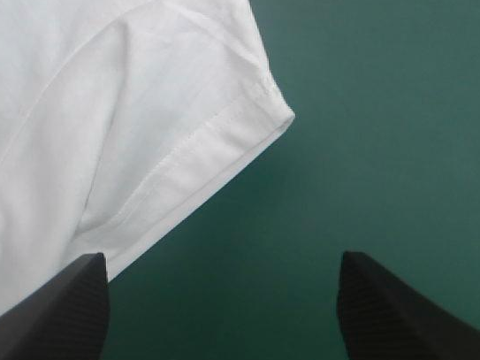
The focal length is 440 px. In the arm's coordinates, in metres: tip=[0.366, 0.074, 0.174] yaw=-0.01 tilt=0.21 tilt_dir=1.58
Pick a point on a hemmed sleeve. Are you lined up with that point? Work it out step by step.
Hemmed sleeve: at (199, 145)
Spot straight below the gripper: (218, 201)
Error right in the picture ≈ -0.010 m
Error up in the picture ≈ 0.029 m
Picture right, in the arm's axes = (cos(yaw), sin(yaw)) = (cos(-0.01), sin(-0.01)) = (1.000, -0.010)
Picture up, in the arm's axes = (-sin(yaw), cos(yaw)) = (0.010, 1.000)
Move = error right × picture right + error up × picture up = -0.010 × (1.000, -0.010) + 0.029 × (0.010, 1.000) = (-0.010, 0.029) m
Goal = tip + move = (0.366, 0.074) + (-0.010, 0.029) = (0.356, 0.103) m
Distance to move = √((-0.010)² + 0.029²) = 0.031 m
Lined up (within 0.02 m)? 0.031 ≥ 0.02, so no
